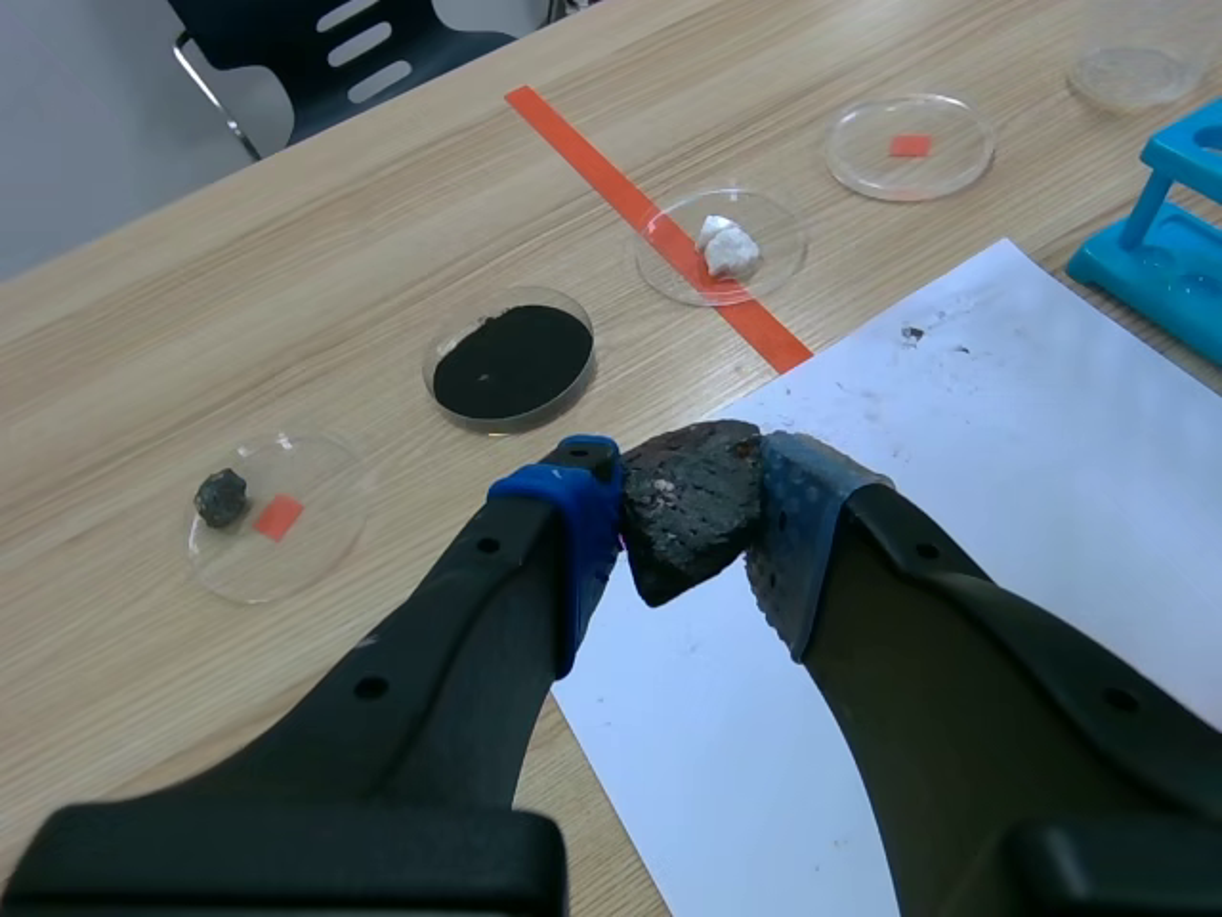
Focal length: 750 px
Prompt: Give your best guess for how wide the dark mineral chunk seen at (694,478) is.
Response: 0.022 meters

Prompt: Report the depth value at the dark mineral chunk seen at (694,478).
Response: 0.120 meters

Prompt: Find which of the petri dish seen at (909,148) and the white paper lies farther from the camera.
Response: the petri dish

